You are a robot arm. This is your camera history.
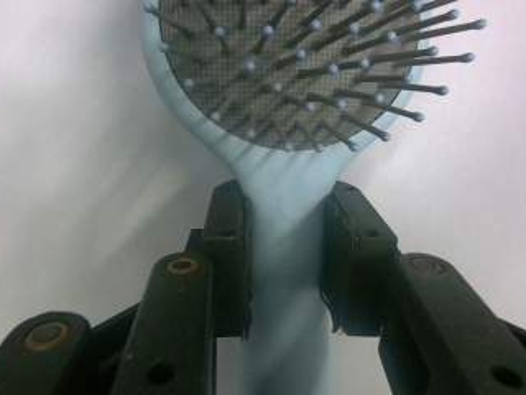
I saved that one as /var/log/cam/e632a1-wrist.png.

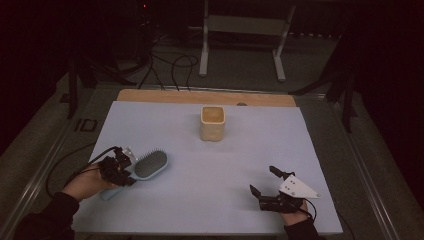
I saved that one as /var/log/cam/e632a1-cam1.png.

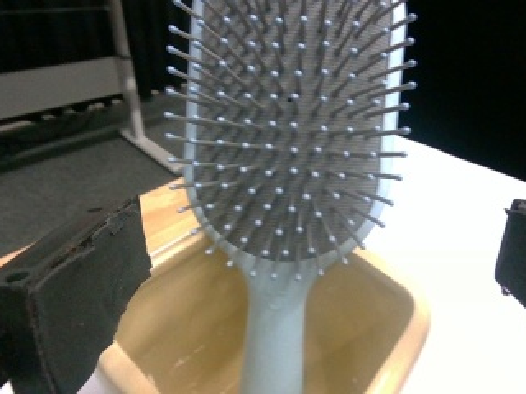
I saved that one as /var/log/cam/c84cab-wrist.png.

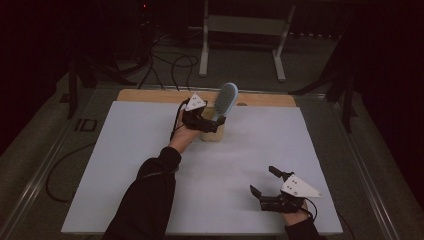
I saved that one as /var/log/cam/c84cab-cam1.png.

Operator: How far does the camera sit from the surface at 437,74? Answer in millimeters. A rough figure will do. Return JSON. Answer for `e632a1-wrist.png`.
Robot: {"value_mm": 133}
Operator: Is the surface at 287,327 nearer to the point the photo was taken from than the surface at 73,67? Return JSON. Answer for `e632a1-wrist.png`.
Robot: {"value": true}
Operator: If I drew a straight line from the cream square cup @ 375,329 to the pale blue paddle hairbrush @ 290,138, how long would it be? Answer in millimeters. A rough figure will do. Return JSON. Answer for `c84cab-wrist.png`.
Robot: {"value_mm": 84}
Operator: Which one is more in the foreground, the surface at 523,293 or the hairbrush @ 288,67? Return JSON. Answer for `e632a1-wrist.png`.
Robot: {"value": "hairbrush @ 288,67"}
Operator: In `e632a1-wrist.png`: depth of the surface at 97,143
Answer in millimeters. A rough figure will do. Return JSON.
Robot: {"value_mm": 124}
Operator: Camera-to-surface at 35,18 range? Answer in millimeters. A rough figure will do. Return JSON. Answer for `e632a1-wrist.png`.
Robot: {"value_mm": 121}
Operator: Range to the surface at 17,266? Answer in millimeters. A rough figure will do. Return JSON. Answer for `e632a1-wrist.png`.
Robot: {"value_mm": 123}
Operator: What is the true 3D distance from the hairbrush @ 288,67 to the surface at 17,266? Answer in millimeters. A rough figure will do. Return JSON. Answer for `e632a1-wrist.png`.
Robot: {"value_mm": 117}
